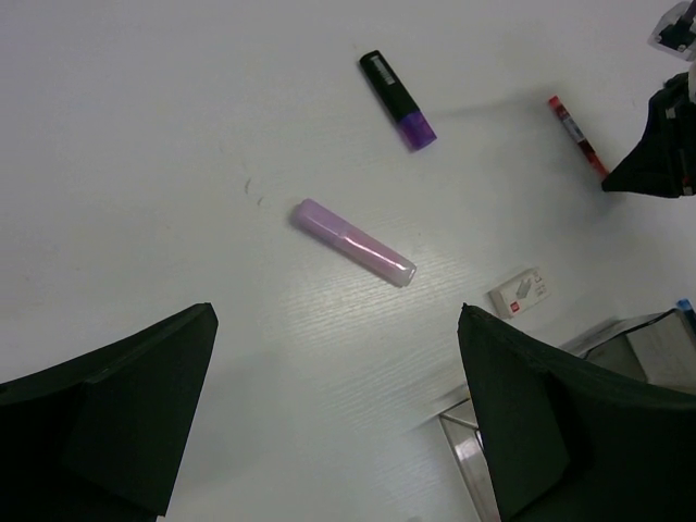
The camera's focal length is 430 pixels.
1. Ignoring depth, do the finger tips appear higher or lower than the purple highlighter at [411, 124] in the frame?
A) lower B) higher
A
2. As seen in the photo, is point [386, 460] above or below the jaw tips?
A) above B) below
B
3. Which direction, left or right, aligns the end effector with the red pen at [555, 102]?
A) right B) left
A
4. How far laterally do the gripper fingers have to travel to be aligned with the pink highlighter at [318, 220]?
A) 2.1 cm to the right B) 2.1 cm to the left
B
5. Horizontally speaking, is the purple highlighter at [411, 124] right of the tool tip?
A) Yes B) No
A
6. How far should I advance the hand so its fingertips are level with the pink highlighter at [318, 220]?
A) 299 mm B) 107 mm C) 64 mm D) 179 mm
D
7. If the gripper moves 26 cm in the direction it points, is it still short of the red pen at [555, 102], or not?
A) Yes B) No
A
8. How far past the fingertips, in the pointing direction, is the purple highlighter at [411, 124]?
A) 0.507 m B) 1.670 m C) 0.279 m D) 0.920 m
C
